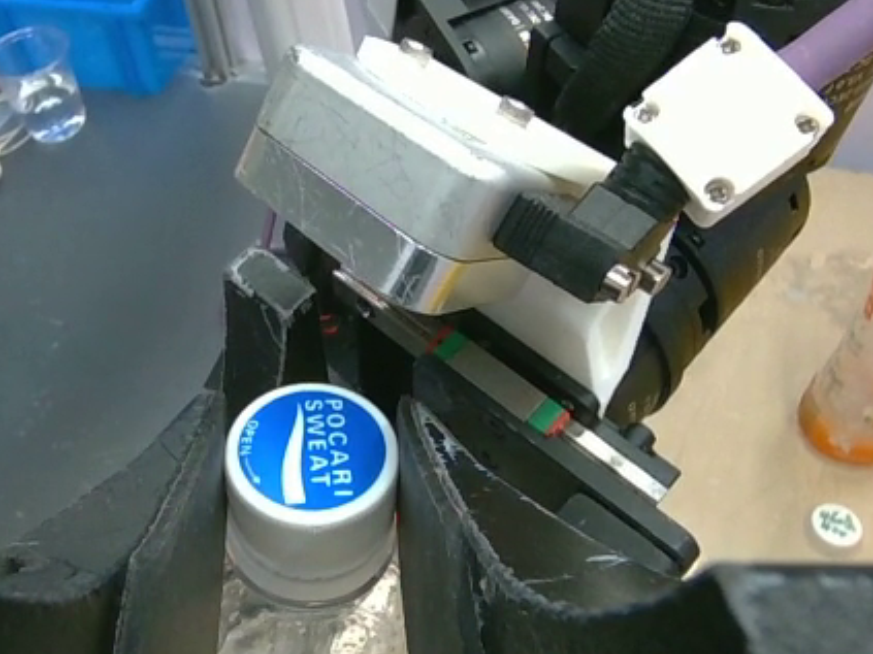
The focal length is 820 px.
If a depth image from this camera shows near things brighter, would the cap at (312, 450) appear darker than the orange bottle at (863, 399)? -> No
Suppose the camera were aimed squarely at the orange bottle at (863, 399). Which way, left or right, should it pan to center the cap at (312, 450)? -> Left
